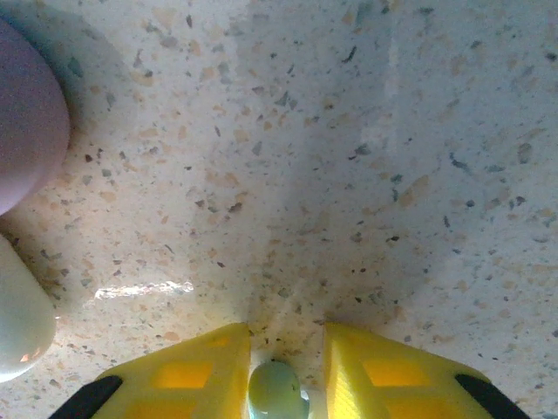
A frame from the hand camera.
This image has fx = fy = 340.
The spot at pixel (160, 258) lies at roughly 8cm from the camera.
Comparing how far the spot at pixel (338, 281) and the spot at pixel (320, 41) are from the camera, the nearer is the spot at pixel (320, 41).
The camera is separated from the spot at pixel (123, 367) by 7cm.
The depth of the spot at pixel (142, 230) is 8cm.
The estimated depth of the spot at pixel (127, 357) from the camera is 10cm.
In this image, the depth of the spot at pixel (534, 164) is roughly 7cm.
